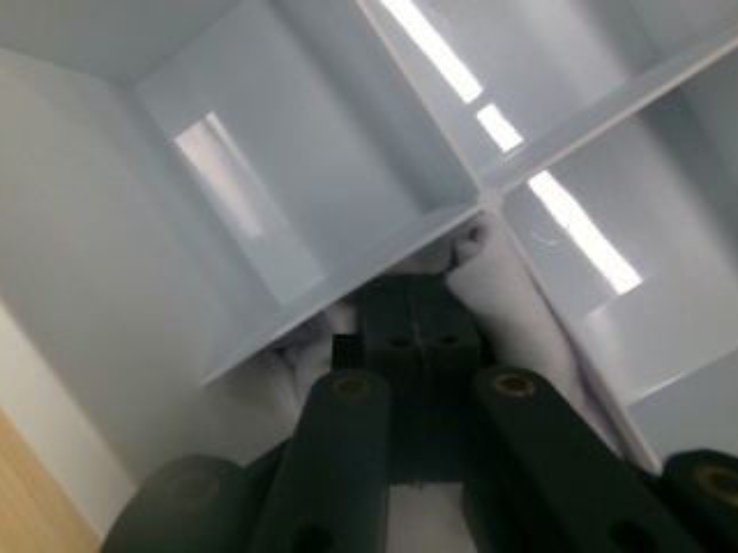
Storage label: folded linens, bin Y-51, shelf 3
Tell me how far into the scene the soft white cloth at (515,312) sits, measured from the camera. Around 8.9 cm
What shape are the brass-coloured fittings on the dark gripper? Round
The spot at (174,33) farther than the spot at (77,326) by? Around 5.0 cm
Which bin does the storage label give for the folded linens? Bin Y-51
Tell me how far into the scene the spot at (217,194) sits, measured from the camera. Around 13.6 cm
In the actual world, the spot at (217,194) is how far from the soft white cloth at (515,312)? Around 8.7 cm
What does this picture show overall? A dark gripper reaches into one section of a glossy, pale divided container, where a pale, soft-looking cloth is lying.
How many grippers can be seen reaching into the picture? There is one gripper.
